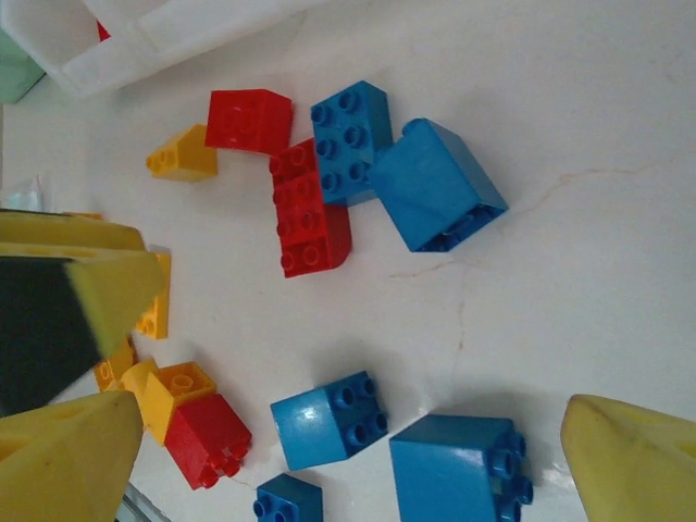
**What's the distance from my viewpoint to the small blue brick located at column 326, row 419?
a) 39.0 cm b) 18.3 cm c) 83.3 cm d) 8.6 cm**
b

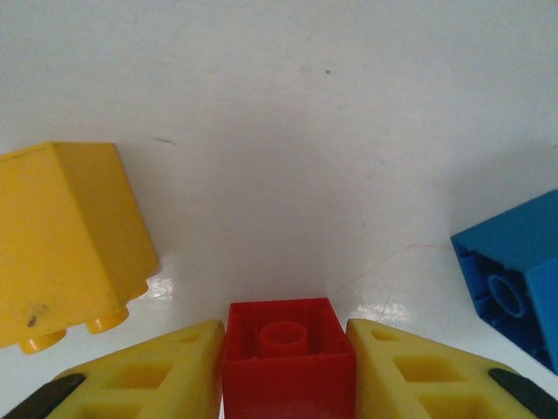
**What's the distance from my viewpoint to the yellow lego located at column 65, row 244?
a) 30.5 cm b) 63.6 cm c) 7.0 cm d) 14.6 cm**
c

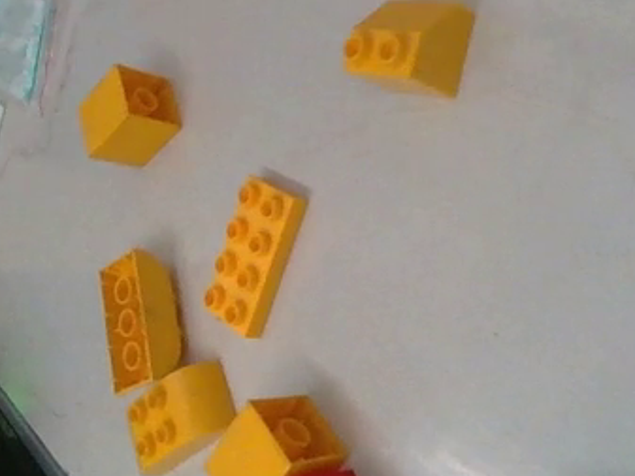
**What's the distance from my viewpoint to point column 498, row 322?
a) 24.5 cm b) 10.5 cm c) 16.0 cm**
a

